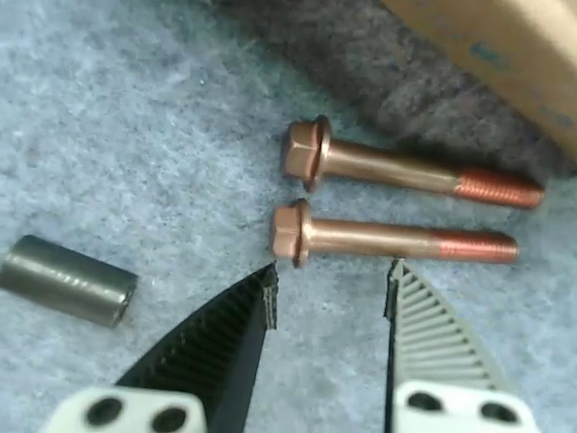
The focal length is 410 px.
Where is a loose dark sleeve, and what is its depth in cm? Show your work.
Pixel: (68, 279)
Edges: (56, 309), (77, 252)
Size in the image = √((77 - 56)² + (309 - 252)²) = 61 px
Physical size ≈ 1.7 cm
Distance from the camera = focal length × physical size / size in the image = 410 × 1.7 / 61 = 11.4 cm
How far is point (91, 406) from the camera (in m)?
0.07
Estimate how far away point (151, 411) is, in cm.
7.2
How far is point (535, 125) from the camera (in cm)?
11.4
